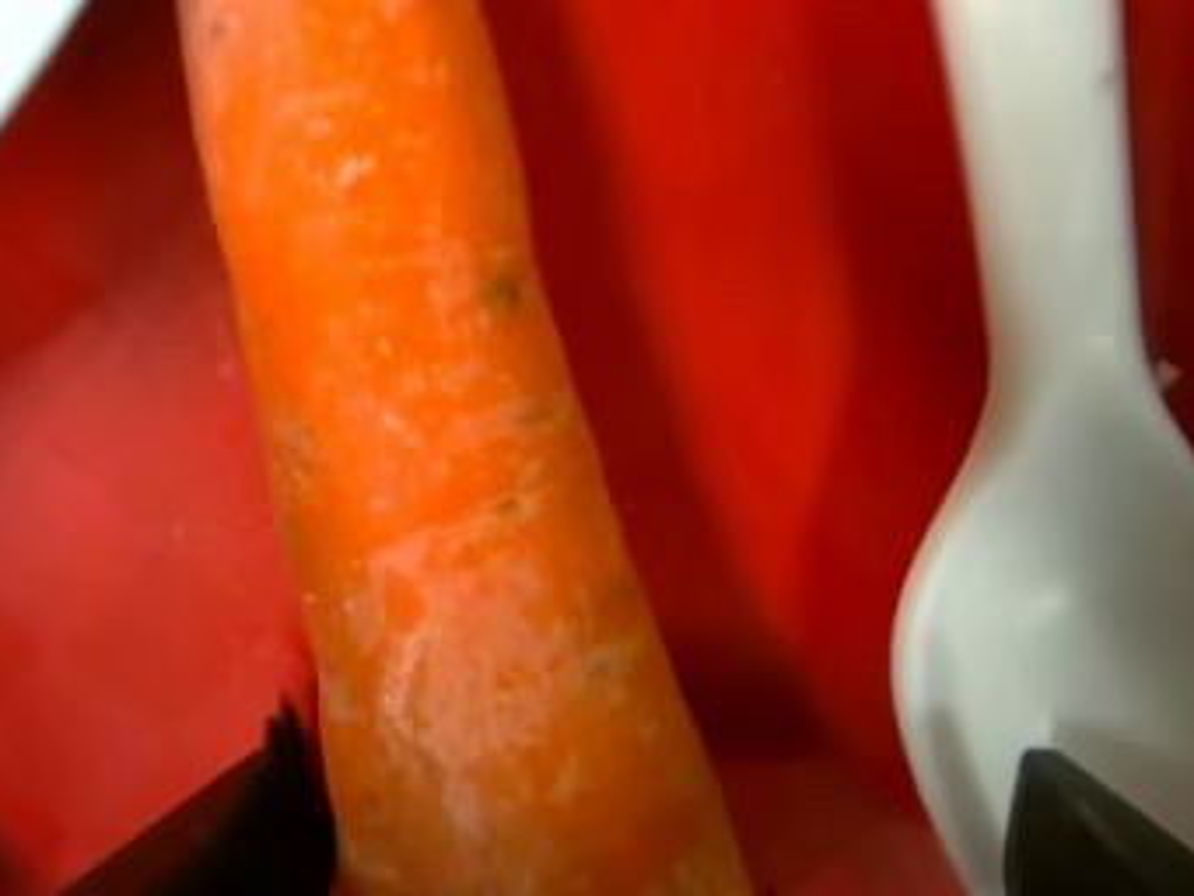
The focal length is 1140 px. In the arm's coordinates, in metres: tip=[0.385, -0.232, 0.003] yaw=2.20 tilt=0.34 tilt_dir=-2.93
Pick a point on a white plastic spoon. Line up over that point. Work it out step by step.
White plastic spoon: at (1066, 582)
Spot straight below the gripper: (656, 811)
Gap right in the image ≈ 0.033 m
Gap up in the image ≈ 0.020 m
Image right, in the arm's axes = (cos(yaw), sin(yaw)) = (cos(2.20), sin(2.20)) = (-0.589, 0.808)
Image up, in the arm's axes = (-sin(yaw), cos(yaw)) = (-0.808, -0.589)
Move = gap right × image right + gap up × image up = 0.033 × (-0.589, 0.808) + 0.020 × (-0.808, -0.589) = (-0.036, 0.015) m
Goal = tip + move = (0.385, -0.232) + (-0.036, 0.015) = (0.349, -0.217) m
Length of the move = √((-0.036)² + 0.015²) = 0.039 m
Lined up before the move (within 0.02 m)? 0.039 ≥ 0.02, so no
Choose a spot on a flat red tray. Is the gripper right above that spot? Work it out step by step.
Flat red tray: at (737, 92)
Spot straight below the gripper: (656, 811)
Gap right in the image ≈ 0.007 m
Gap up in the image ≈ 0.059 m
Image right, in the arm's axes = (cos(yaw), sin(yaw)) = (cos(2.20), sin(2.20)) = (-0.589, 0.808)
Image up, in the arm's axes = (-sin(yaw), cos(yaw)) = (-0.808, -0.589)
Move = gap right × image right + gap up × image up = 0.007 × (-0.589, 0.808) + 0.059 × (-0.808, -0.589) = (-0.052, -0.029) m
Goal = tip + move = (0.385, -0.232) + (-0.052, -0.029) = (0.333, -0.261) m
Length of the move = √((-0.052)² + (-0.029)²) = 0.060 m
Lined up (within 0.02 m)? 0.060 ≥ 0.02, so no
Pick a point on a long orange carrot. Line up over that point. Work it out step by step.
Long orange carrot: at (421, 442)
Spot straight below the gripper: (656, 811)
Gap right in the image ≈ -0.017 m
Gap up in the image ≈ 0.035 m
Image right, in the arm's axes = (cos(yaw), sin(yaw)) = (cos(2.20), sin(2.20)) = (-0.589, 0.808)
Image up, in the arm's axes = (-sin(yaw), cos(yaw)) = (-0.808, -0.589)
Move = gap right × image right + gap up × image up = -0.017 × (-0.589, 0.808) + 0.035 × (-0.808, -0.589) = (-0.018, -0.034) m
Goal = tip + move = (0.385, -0.232) + (-0.018, -0.034) = (0.367, -0.266) m
Length of the move = √((-0.018)² + (-0.034)²) = 0.038 m
Lined up before the move (within 0.02 m)? 0.038 ≥ 0.02, so no
